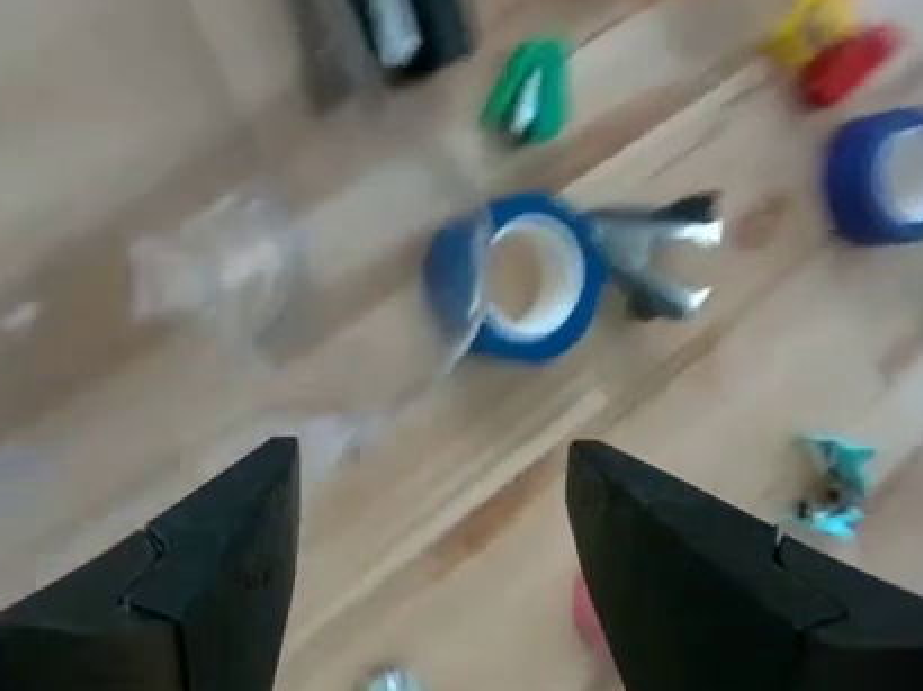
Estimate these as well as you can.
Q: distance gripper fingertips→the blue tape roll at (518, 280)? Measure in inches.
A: 6.8 inches
